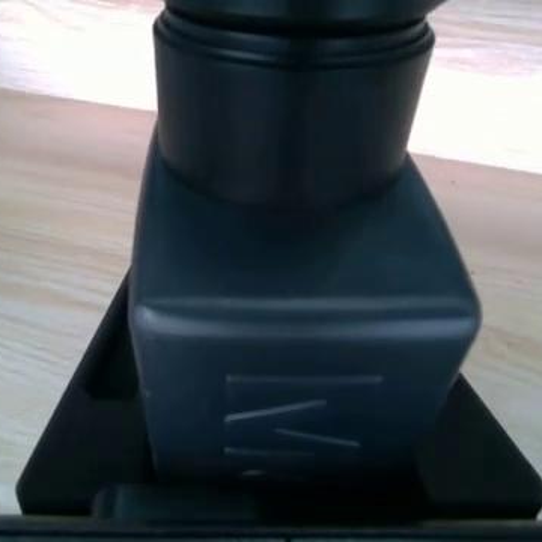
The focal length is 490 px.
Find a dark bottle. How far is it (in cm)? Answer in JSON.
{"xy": [303, 306], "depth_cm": 5.4}
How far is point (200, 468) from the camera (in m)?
0.07
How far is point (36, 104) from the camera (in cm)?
47.4
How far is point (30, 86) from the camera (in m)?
0.49
